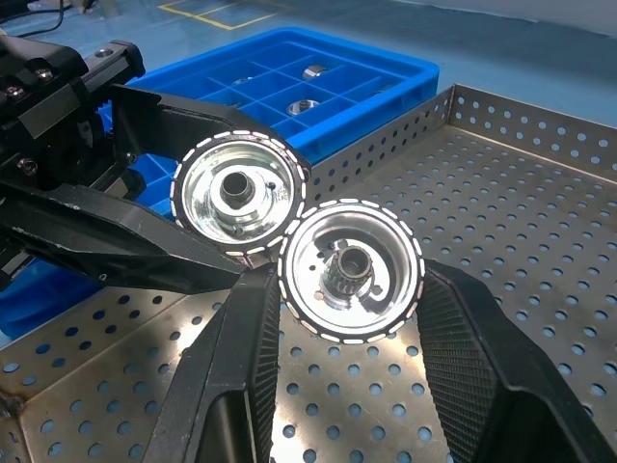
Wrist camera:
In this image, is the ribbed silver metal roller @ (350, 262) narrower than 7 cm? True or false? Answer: True.
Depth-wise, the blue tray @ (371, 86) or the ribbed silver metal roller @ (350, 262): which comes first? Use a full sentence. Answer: Comparing how far the blue tray @ (371, 86) and the ribbed silver metal roller @ (350, 262) are from the camera, the nearer is the ribbed silver metal roller.
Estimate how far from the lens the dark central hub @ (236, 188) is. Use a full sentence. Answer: The distance between the lens and the dark central hub @ (236, 188) is 11.5 cm.
